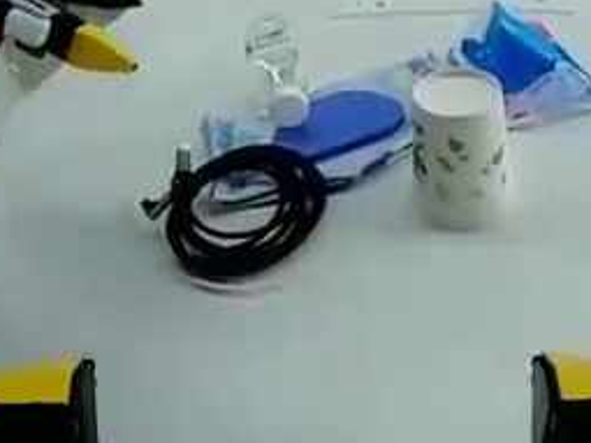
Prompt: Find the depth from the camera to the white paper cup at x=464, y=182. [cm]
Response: 27.5 cm

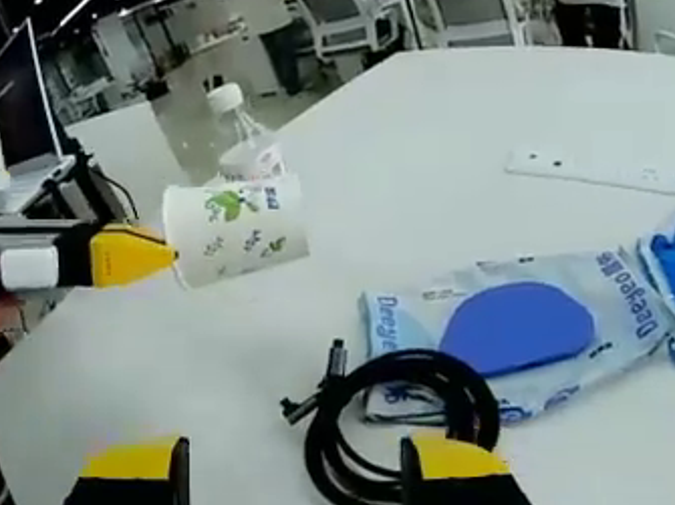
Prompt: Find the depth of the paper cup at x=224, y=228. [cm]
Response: 23.5 cm

